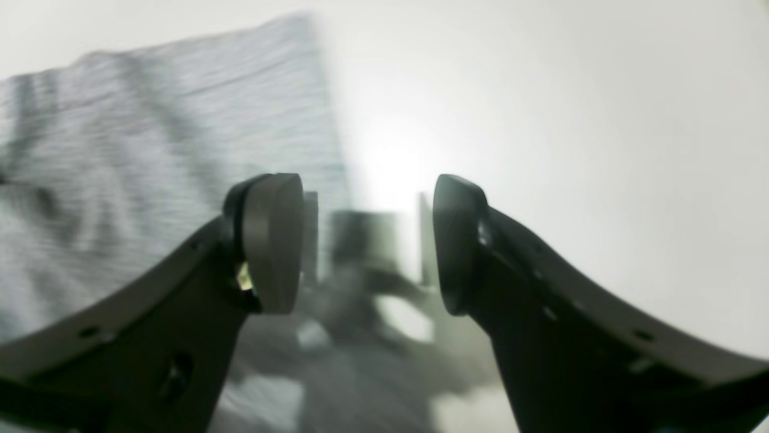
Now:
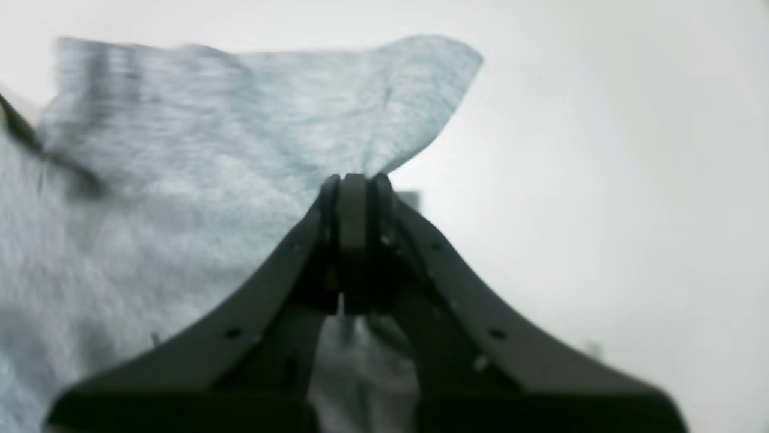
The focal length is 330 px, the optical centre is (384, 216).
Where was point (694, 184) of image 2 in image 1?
[565, 153]
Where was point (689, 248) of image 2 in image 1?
[567, 202]
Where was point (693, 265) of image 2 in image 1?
[571, 216]
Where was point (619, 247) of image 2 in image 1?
[513, 204]
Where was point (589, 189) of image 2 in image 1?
[486, 160]
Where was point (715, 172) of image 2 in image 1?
[579, 142]
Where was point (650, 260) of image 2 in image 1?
[538, 213]
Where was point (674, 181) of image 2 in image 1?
[550, 151]
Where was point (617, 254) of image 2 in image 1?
[513, 210]
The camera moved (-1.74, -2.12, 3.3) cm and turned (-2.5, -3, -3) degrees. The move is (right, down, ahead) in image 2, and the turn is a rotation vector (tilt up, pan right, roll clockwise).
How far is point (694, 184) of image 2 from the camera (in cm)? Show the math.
Match in image 1: (565, 153)
Lens distortion: small
With the camera's turn undone = (565, 153) rotated by (2.5, 3, 3) degrees = (594, 146)
Parallax in x = 594 - 694 = -100 px
Pixels from centre = 594 - 384 = 210 px
Depth = (focal length * move right - pixels from centre * move ahead) / parallax = (330 * (-1.74) - 210 * 3.3) / (-100) = (-574.2 - 693) / (-100) = -1267.2 / (-100) = 12.7 cm
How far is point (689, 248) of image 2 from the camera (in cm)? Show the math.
Match in image 1: (567, 202)
Lens distortion: small
With the camera's turn undone = (567, 202) rotated by (2.5, 3, 3) degrees = (592, 197)
Parallax in x = 592 - 689 = -97 px
Pixels from centre = 592 - 384 = 208 px
Depth = (focal length * move right - pixels from centre * move ahead) / parallax = (330 * (-1.74) - 208 * 3.3) / (-97) = (-574.2 - 686.4) / (-97) = -1260.6 / (-97) = 13.0 cm
